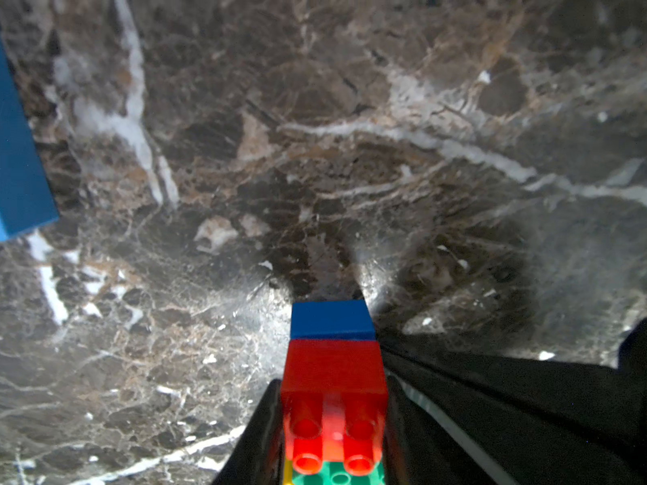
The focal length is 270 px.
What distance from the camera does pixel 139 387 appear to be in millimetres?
133

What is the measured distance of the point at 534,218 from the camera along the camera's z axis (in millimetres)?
107

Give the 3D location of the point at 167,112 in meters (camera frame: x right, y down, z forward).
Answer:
(-0.051, -0.040, 0.089)

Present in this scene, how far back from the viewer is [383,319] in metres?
0.123

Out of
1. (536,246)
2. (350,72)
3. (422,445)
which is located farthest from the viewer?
(536,246)

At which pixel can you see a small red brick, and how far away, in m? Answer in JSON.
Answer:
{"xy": [334, 370], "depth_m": 0.087}

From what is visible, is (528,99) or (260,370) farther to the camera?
(260,370)

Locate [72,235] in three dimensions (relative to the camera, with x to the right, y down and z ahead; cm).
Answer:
(-9.5, -0.2, 10.4)

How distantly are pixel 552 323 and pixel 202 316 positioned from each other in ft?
0.525

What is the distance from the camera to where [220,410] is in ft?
0.460

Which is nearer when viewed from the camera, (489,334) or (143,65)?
(143,65)

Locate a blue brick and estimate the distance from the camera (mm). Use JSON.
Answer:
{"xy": [332, 318], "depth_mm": 107}

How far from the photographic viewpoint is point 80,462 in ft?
0.496

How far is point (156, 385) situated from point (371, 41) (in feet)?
0.534

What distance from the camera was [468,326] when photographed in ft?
0.413

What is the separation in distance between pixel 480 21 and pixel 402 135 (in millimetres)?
38

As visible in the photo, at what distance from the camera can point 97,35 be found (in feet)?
0.265

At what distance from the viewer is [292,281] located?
0.114m

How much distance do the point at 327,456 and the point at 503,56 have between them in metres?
0.134
